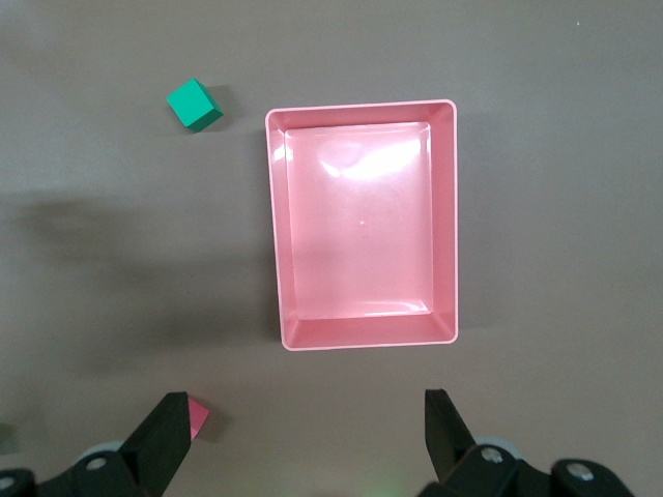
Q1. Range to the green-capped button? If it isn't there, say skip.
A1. skip

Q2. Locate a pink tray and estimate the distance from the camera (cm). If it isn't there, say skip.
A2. (x=444, y=228), 56.8 cm

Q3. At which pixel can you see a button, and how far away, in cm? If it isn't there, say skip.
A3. skip

